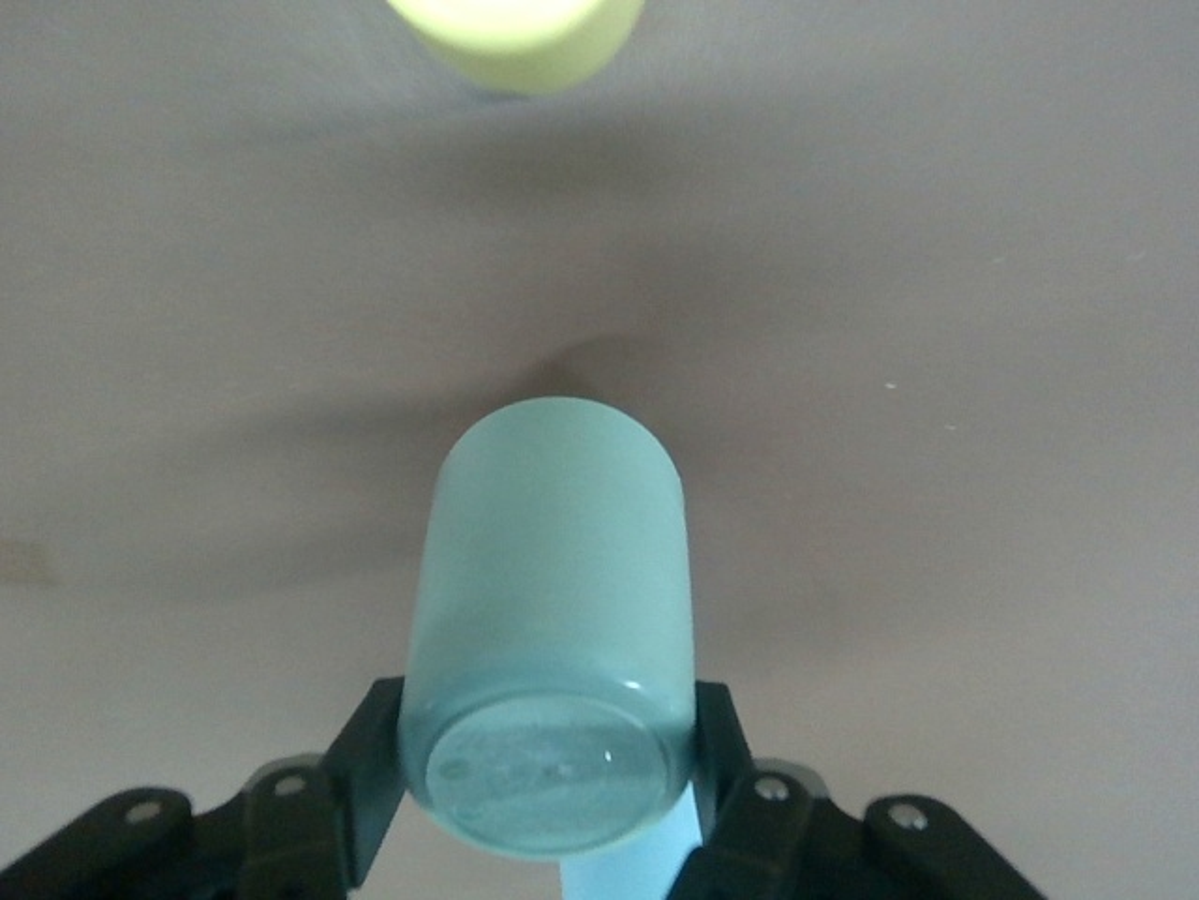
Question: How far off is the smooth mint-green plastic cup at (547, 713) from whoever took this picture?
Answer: Approximately 12.7 cm.

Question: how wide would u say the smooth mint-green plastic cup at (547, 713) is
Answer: Looks like 5.7 cm.

